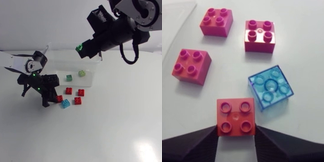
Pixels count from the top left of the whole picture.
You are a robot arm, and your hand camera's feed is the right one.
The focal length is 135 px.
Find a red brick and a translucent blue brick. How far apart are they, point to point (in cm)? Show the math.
Red brick: pixel (236, 117), depth ≈ 10.6 cm
Translucent blue brick: pixel (272, 86), depth ≈ 11.5 cm
Difference across the image ≈ 4.0 cm
Depth difference = 11.5 − 10.6 = 0.9 cm
Distance = √(difference across the image² + depth difference²) = √(4.0² + 0.9²) = 4.1 cm
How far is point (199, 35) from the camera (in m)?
0.159
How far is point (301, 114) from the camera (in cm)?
12.3
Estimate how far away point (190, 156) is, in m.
0.048
